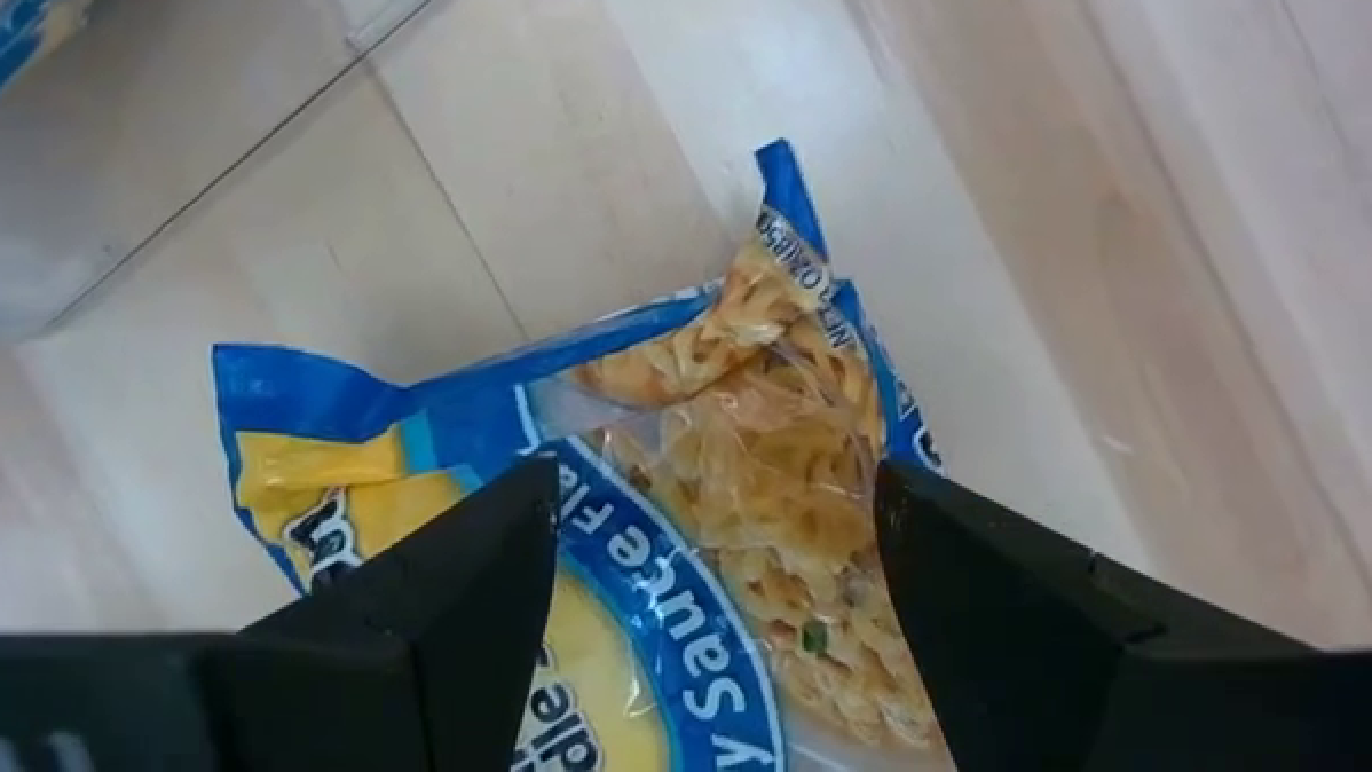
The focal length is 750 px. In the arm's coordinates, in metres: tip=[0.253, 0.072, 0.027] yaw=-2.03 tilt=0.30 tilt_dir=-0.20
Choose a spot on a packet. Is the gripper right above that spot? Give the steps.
Packet: pixel (718, 408)
Where the gripper would land: (723, 484)
Offset right in the picture ≈ -0.001 m
Offset up in the picture ≈ 0.012 m
Picture right, in the arm's axes = (cos(yaw), sin(yaw)) = (cos(-2.03), sin(-2.03)) = (-0.443, -0.896)
Picture up, in the arm's axes = (-sin(yaw), cos(yaw)) = (0.896, -0.443)
Move = offset right × picture right + offset up × picture up = -0.001 × (-0.443, -0.896) + 0.012 × (0.896, -0.443) = (0.011, -0.004) m
New position = tip + move = (0.253, 0.072) + (0.011, -0.004) = (0.264, 0.068) m
Length of the move = √(0.011² + (-0.004)²) = 0.012 m
Lined up (within 0.02 m)? 0.012 < 0.02, so yes
